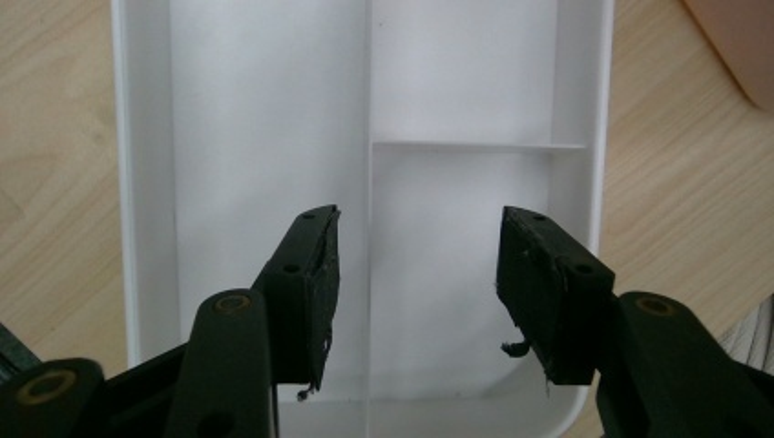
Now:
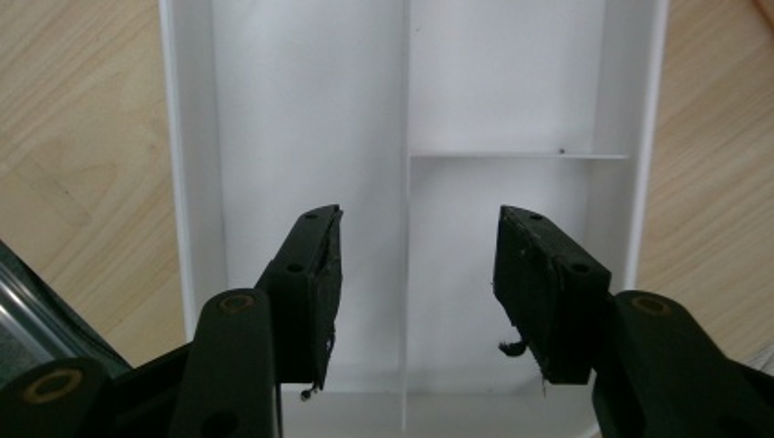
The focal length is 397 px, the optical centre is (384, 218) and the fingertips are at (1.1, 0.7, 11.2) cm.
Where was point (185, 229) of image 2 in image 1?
[130, 225]
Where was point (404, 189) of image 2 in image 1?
[366, 181]
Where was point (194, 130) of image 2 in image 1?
[145, 116]
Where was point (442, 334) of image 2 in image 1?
[408, 336]
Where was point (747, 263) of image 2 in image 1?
[698, 258]
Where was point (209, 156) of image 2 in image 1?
[161, 147]
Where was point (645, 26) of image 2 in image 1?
[595, 23]
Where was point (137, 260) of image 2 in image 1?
[76, 261]
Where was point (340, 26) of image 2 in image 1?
[302, 18]
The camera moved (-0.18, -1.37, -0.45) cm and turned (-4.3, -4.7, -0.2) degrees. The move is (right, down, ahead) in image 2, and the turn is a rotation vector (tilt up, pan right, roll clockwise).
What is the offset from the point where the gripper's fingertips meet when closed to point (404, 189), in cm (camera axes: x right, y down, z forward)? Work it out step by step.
Same point in image 1: (366, 181)
Lens distortion: small
Corrected for the turn = (366, 181) rotated by (4.3, 4.7, 0.2) degrees = (399, 151)
Shift in y = 151 − 189 = -38 px
Pixels from centre = 151 − 218 = -67 px
Depth = (focal length × move down − pixels from centre × move ahead) ÷ shift = (397 × (-1.37) − (-67) × (-0.45)) ÷ (-38) = (-543.89 − 30.15) ÷ (-38) = -574.04 ÷ (-38) = 15.1 cm
Right of the camera = (x − centre x) × depth ÷ focal length = (404 − 384) × 15.1 ÷ 397 = 0.8 cm
Down from the camera = (y − centre y) × depth ÷ focal length = (189 − 218) × 15.1 ÷ 397 = -1.1 cm
Offset = (right, down, depth) − fingertips = (0.8, -1.1, 15.1) − (1.1, 0.7, 11.2) = (-0.3, -1.8, 3.9) cm
Between the fingers? no
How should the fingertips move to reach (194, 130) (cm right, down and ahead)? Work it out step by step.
Same point in image 1: (145, 116)
Lens distortion: small
Corrected for the turn = (145, 116) rotated by (4.3, 4.7, 0.2) degrees = (183, 88)
Shift in y = 88 − 130 = -42 px
Pixels from centre = 88 − 218 = -130 px
Depth = (focal length × move down − pixels from centre × move ahead) ÷ shift = (397 × (-1.37) − (-130) × (-0.45)) ÷ (-42) = (-543.89 − 58.5) ÷ (-42) = -602.39 ÷ (-42) = 14.3 cm
Right of the camera = (x − centre x) × depth ÷ focal length = (194 − 384) × 14.3 ÷ 397 = -6.8 cm
Down from the camera = (y − centre y) × depth ÷ focal length = (130 − 218) × 14.3 ÷ 397 = -3.2 cm
Offset = (right, down, depth) − fingertips = (-6.8, -3.2, 14.3) − (1.1, 0.7, 11.2) = (-7.9, -3.9, 3.1) cm
Between the fingers? no
